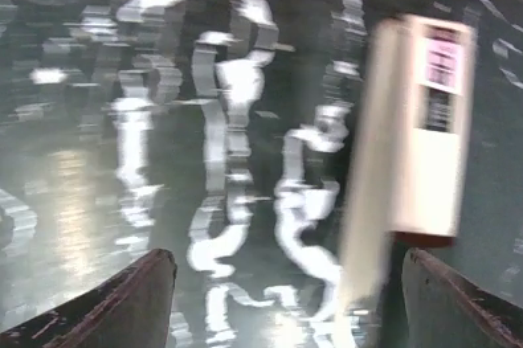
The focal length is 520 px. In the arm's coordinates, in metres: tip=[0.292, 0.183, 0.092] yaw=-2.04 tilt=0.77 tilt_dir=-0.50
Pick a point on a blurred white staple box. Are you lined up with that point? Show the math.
Blurred white staple box: pixel (417, 140)
Spot straight below the gripper: (285, 224)
Error right in the image ≈ 0.049 m
Error up in the image ≈ 0.037 m
Image right, in the arm's axes = (cos(yaw), sin(yaw)) = (cos(-2.04), sin(-2.04)) = (-0.452, -0.892)
Image up, in the arm's axes = (-sin(yaw), cos(yaw)) = (0.892, -0.452)
Move = error right × image right + error up × image up = 0.049 × (-0.452, -0.892) + 0.037 × (0.892, -0.452) = (0.011, -0.060) m
Goal = tip + move = (0.292, 0.183) + (0.011, -0.060) = (0.303, 0.123) m
Distance to move = √(0.011² + (-0.060)²) = 0.061 m
Lined up (within 0.02 m)? 0.061 ≥ 0.02, so no
